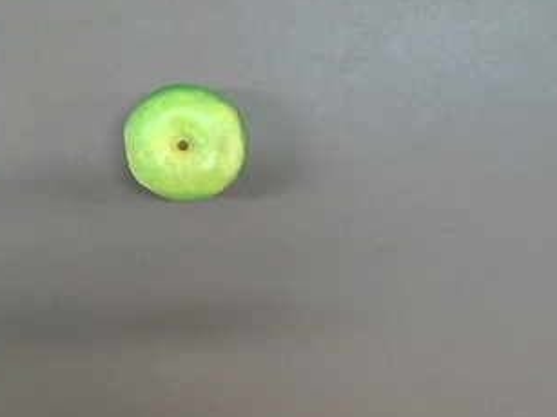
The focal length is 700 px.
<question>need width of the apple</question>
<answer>The breadth of the apple is about 8 centimeters.</answer>
